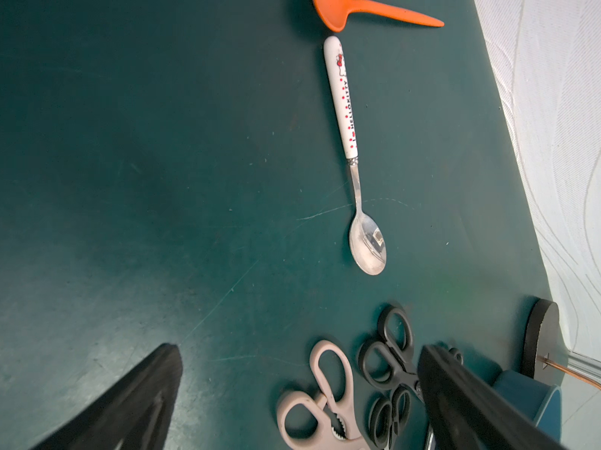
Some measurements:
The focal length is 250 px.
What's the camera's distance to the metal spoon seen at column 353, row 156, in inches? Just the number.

7.8

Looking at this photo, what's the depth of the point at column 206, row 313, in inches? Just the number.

6.4

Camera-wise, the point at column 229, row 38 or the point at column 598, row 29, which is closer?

point at column 229, row 38

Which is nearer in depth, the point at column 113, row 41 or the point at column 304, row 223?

point at column 113, row 41

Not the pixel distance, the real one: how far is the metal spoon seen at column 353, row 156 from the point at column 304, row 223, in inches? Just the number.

2.5

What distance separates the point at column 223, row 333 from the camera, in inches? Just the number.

6.7

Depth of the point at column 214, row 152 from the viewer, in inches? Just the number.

6.0

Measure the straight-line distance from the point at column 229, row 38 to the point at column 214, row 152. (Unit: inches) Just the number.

2.6

